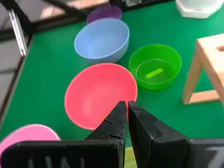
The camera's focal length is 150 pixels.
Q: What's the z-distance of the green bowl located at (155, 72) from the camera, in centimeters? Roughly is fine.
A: 39 cm
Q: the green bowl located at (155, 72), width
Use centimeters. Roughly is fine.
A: 12 cm
